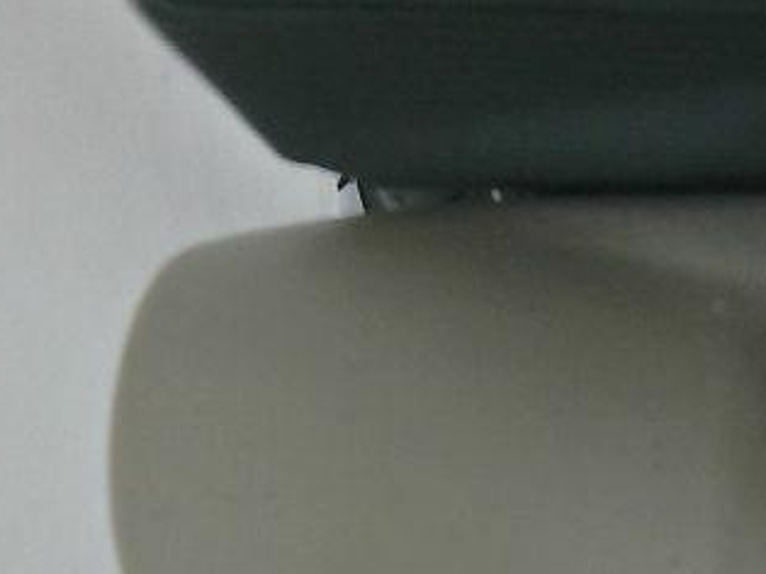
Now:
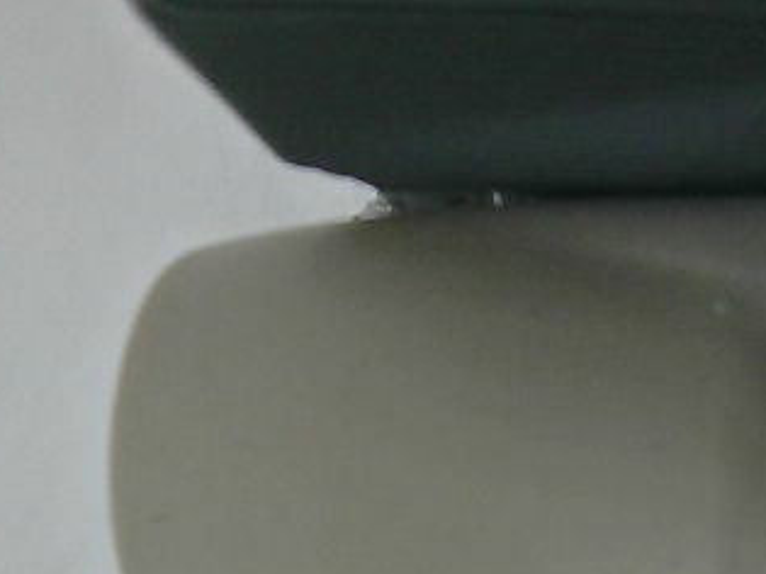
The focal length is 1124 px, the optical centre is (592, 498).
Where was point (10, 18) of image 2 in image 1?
out of view
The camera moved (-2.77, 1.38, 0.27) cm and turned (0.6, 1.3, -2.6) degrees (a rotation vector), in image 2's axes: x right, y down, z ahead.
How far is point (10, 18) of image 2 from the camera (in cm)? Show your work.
Match in image 1: out of view, so can't triangulate
Depth by eye ~ 35.5 cm
